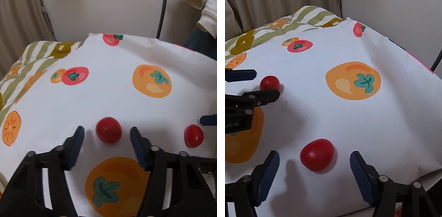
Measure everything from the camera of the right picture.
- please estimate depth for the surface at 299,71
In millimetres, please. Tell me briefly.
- Looks like 210 mm.
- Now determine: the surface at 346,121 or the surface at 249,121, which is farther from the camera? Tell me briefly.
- The surface at 346,121.
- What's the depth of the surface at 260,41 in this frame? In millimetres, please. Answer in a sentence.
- I'd say 639 mm.
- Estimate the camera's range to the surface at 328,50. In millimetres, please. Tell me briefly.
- Looks like 242 mm.
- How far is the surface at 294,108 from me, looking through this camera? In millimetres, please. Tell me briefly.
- Somewhere near 167 mm.
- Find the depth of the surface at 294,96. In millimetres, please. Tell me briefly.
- Depth: 179 mm.
